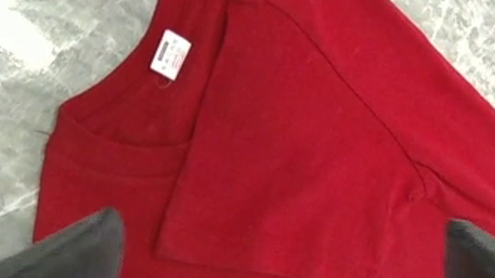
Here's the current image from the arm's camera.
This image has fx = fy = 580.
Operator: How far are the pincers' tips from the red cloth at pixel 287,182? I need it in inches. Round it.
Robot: about 10 inches
